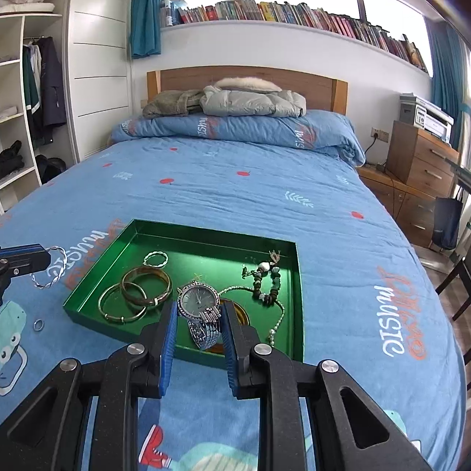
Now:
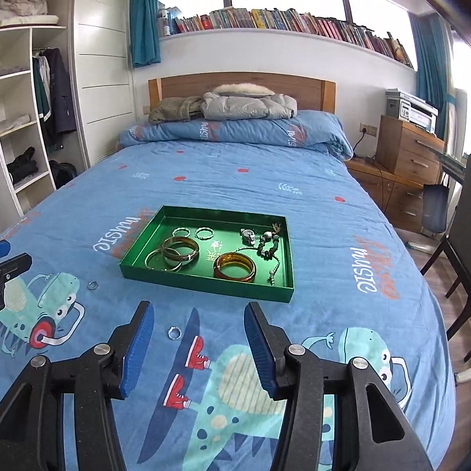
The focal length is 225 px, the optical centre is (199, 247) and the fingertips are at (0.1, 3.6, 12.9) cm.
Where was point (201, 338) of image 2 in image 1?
[160, 428]
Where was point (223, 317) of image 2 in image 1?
[195, 401]
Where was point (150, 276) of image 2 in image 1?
[100, 327]
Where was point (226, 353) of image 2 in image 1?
[193, 453]
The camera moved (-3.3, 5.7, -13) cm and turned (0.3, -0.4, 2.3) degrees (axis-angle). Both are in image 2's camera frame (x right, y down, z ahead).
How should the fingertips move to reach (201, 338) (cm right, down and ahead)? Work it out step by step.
Match in image 1: (160, 428)
Lens distortion: too large to triangulate
Estimated depth ≈ 30.1 cm
Right of the camera ≈ 0.3 cm
Down from the camera ≈ 12.9 cm
From the fingertips = (right, down, depth) - fingertips = (0.3, 12.9, 30.1) - (0.1, 3.6, 12.9) = (0.2, 9.3, 17.2) cm
Between the fingers? no
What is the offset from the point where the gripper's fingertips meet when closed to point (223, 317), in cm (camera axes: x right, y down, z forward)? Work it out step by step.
Match in image 1: (195, 401)
Lens distortion: too large to triangulate
Estimated depth ≈ 32.6 cm
Right of the camera ≈ 3.7 cm
Down from the camera ≈ 10.5 cm
From the fingertips = (right, down, depth) - fingertips = (3.7, 10.5, 32.6) - (0.1, 3.6, 12.9) = (3.6, 6.9, 19.7) cm
Between the fingers? no
